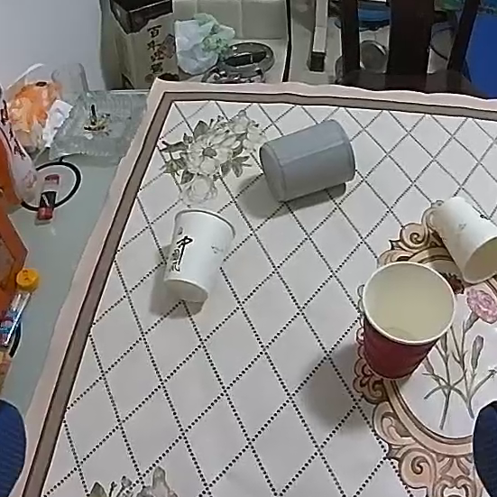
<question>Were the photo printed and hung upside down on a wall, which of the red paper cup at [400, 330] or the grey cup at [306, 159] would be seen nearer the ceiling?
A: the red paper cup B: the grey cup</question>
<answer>A</answer>
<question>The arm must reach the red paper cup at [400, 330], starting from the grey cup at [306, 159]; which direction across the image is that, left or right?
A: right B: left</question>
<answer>A</answer>
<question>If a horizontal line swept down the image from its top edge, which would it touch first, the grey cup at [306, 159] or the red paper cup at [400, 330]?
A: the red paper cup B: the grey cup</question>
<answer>B</answer>
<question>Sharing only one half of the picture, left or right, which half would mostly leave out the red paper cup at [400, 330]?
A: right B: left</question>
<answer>B</answer>
